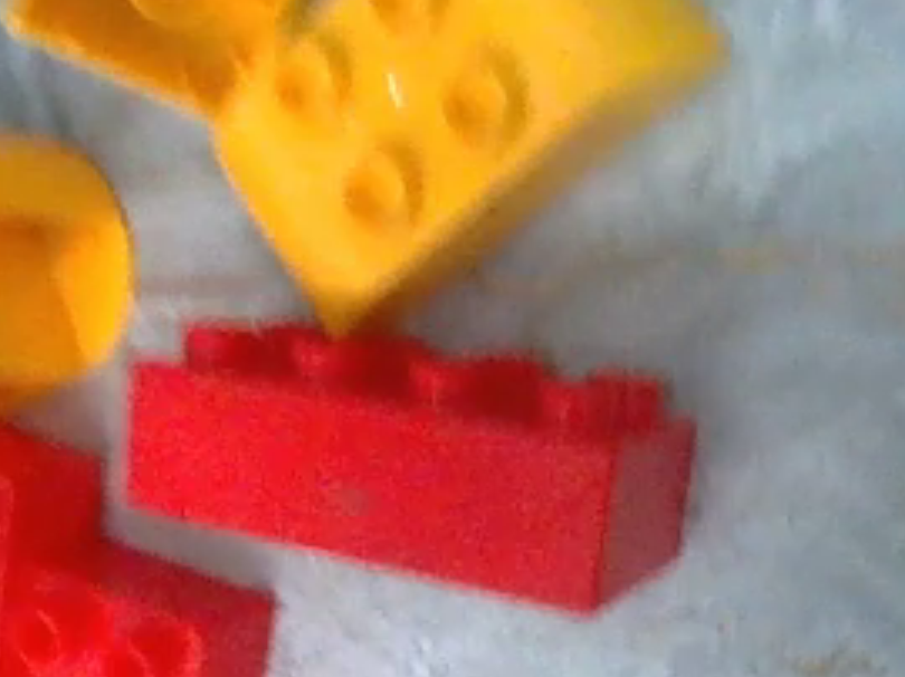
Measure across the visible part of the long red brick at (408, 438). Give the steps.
Physical size ≈ 2.6 cm
Endpoints: (387, 566), (425, 345)
Size in pixels = √((425 - 387)² + (566 - 345)²) = 224 px
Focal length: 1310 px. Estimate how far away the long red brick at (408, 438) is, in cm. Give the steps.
Distance = focal length × physical size / size in pixels = 1310 × 2.6 / 224 = 15.2 cm
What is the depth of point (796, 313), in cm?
15.8
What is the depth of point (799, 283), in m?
0.157
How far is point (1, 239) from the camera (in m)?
0.173
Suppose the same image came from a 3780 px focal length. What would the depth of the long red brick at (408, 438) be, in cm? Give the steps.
Distance = focal length × physical size / size in pixels = 3780 × 2.6 / 224 = 43.9 cm
